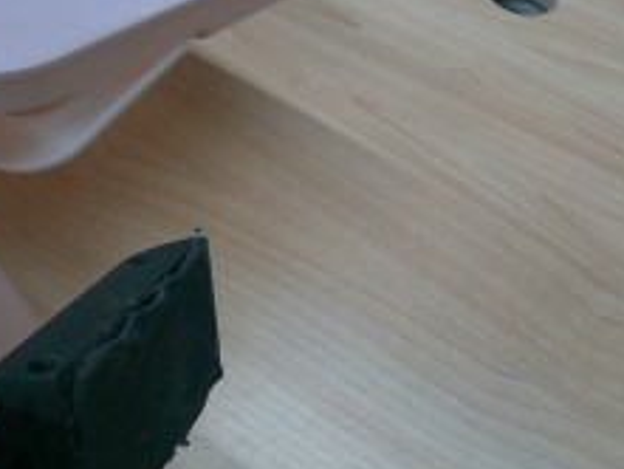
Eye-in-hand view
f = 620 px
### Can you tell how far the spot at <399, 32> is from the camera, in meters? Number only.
0.376

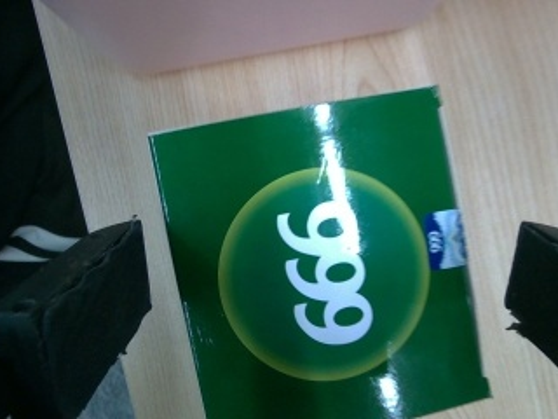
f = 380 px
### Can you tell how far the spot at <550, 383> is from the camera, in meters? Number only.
0.181

